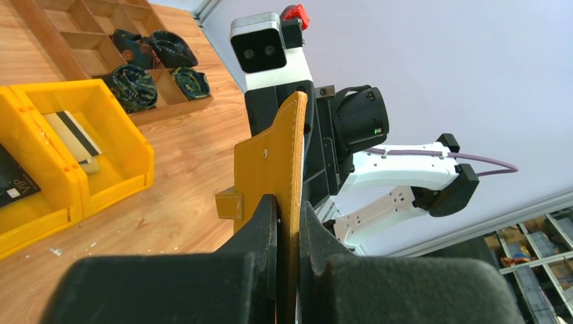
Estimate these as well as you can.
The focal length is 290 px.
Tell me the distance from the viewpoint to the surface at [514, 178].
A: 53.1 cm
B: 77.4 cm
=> B
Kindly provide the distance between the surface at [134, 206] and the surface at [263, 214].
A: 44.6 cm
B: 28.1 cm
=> A
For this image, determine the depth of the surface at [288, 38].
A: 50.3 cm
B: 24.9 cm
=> B
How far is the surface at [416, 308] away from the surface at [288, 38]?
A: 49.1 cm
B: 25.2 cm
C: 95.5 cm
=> B
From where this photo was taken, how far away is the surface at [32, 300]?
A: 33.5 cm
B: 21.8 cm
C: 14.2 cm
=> A
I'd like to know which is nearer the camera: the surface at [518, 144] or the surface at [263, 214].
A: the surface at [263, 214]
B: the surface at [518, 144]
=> A
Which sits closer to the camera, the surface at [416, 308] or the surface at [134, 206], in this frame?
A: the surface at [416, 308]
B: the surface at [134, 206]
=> A
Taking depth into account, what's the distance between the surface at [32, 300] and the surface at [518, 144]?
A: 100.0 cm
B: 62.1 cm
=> A
